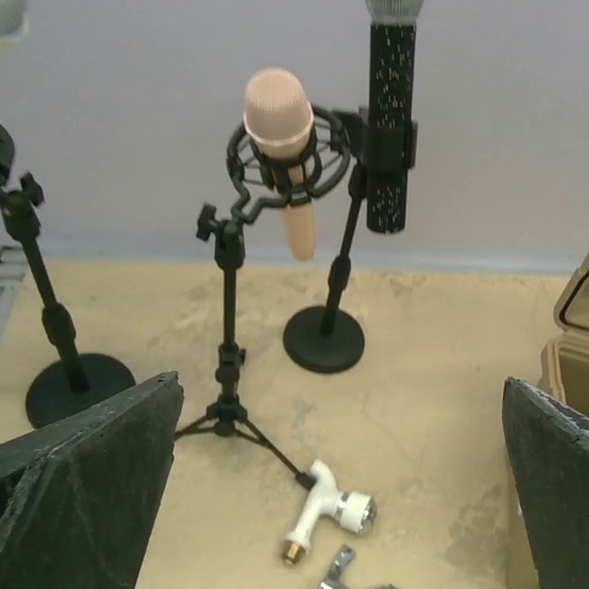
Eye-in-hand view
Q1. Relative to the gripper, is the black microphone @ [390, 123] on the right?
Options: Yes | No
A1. Yes

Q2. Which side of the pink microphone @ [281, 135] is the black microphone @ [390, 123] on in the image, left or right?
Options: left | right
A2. right

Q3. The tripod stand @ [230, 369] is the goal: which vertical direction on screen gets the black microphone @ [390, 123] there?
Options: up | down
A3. down

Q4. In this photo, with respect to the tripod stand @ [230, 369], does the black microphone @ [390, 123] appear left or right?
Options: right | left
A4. right

